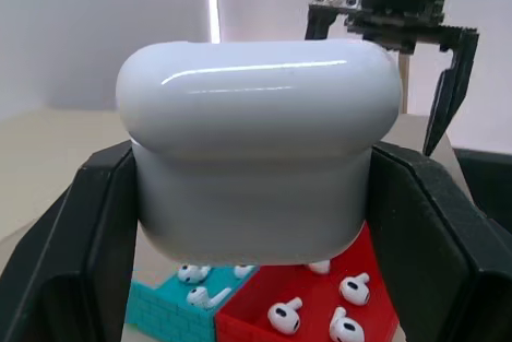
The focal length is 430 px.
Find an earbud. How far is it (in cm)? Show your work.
Position in the image: (284, 317)
Edges: (267, 313), (298, 316)
Size in pixels = √((298 - 267)² + (316 - 313)²) = 31 px
Actual size ≈ 1.7 cm
Depth = focal length × actual size / size in pixels = 430 × 1.7 / 31 = 23.6 cm
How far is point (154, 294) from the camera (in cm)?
23.9
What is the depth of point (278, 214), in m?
0.09
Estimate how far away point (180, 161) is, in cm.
8.3
